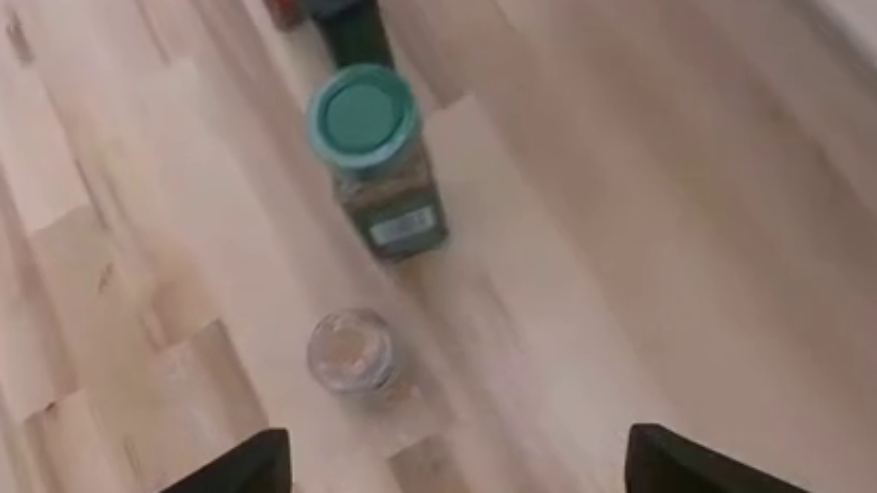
- Does the green-lidded jar located at (365, 117) measure less than 3.4 inches from side to side? True or false?
- True.
- From the camera, how far is the green-lidded jar located at (365, 117)? No need to be exact.
- Around 10 inches.
